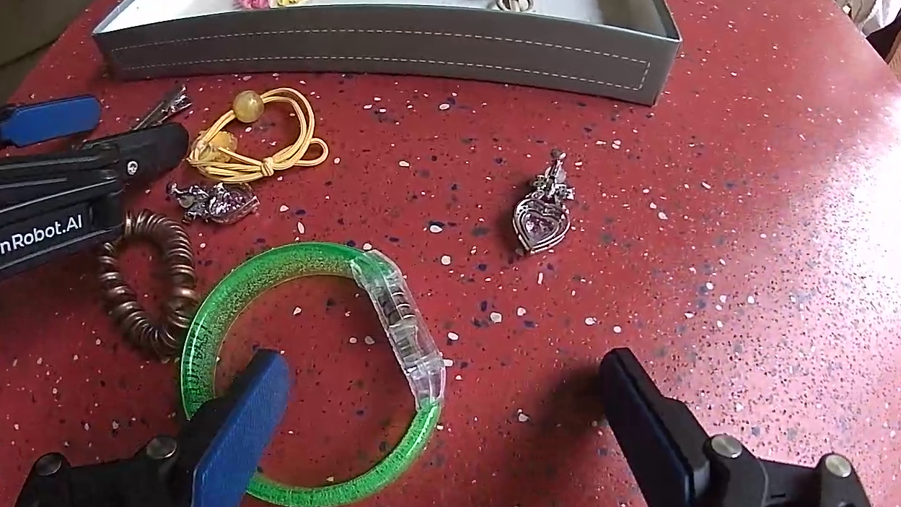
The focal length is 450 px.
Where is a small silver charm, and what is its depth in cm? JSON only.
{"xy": [539, 216], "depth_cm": 14.1}
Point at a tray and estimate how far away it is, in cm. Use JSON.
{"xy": [403, 10], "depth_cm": 15.4}
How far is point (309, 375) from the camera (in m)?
0.120
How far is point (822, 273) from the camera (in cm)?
13.3
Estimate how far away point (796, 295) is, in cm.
12.9
